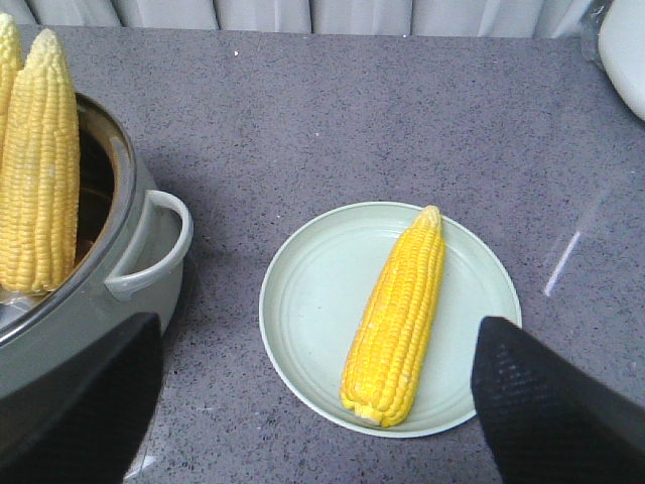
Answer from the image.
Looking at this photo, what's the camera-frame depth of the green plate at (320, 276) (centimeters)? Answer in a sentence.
The estimated depth of the green plate at (320, 276) from the camera is 41.6 centimeters.

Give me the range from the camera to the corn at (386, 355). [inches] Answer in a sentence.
From where the picture was taken, the corn at (386, 355) is about 13.1 inches away.

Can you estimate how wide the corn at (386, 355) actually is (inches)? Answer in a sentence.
The physical width of the corn at (386, 355) comes out to 1.8 inches.

